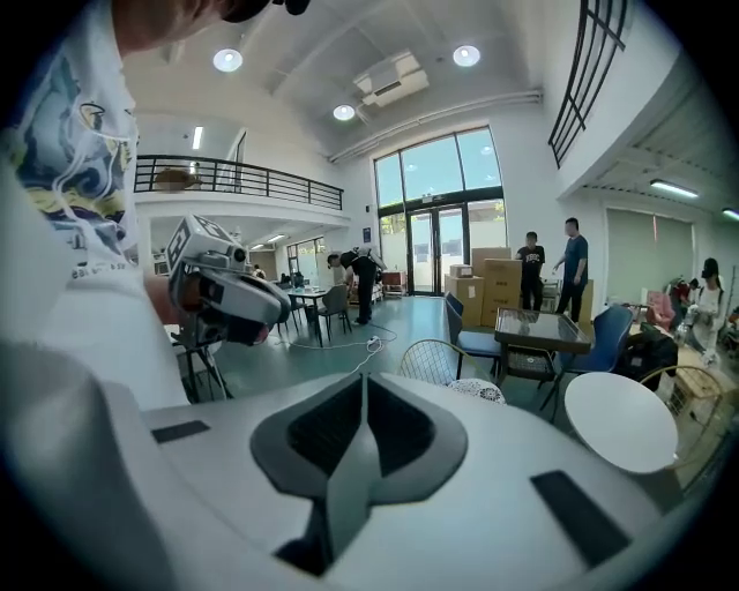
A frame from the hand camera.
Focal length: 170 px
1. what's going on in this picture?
it's a fisheye view of a bright, high-ceilinged room with tables, chairs, stacked boxes and several people standing around, with a gripper device held up on the left.
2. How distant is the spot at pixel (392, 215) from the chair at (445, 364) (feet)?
15.6ft
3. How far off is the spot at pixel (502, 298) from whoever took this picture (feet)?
7.8ft
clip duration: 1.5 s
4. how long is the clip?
the clip is 1.5 s long.
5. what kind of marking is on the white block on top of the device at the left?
it has a black and white square pattern, like a tracking marker.
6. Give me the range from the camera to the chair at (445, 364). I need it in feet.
5.9ft
